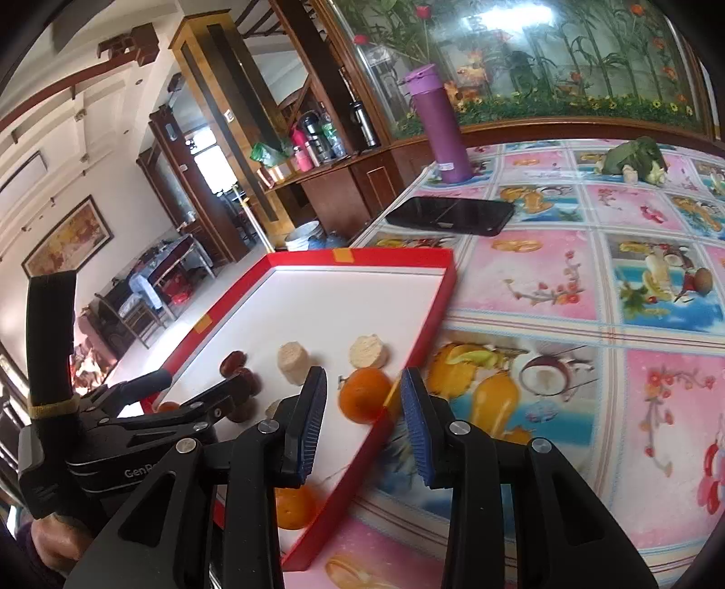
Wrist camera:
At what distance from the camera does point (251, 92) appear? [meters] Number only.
1.586
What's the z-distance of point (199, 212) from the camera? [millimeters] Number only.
3114
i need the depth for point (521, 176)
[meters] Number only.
0.372
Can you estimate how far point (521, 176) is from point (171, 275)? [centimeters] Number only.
425.1
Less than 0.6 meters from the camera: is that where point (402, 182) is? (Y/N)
N
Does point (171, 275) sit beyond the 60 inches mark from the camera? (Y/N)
Y
